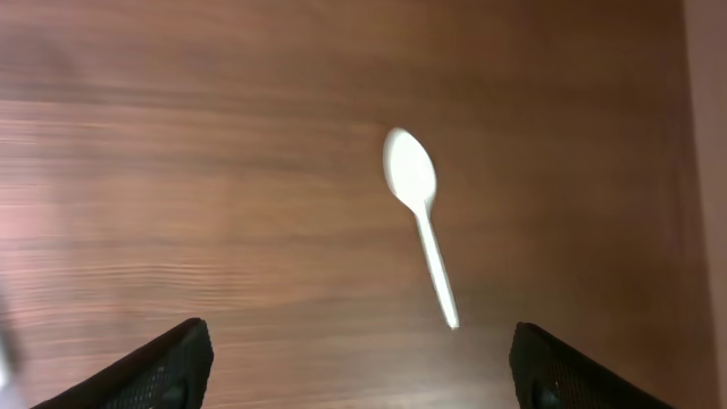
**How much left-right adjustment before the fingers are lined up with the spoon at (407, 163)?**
Probably 3.7cm right.

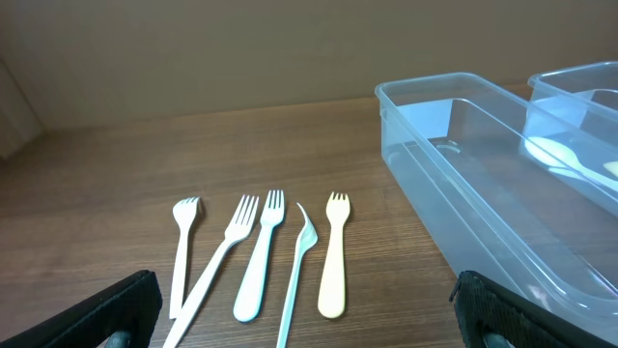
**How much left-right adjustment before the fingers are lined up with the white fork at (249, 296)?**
Probably 5.2cm left.

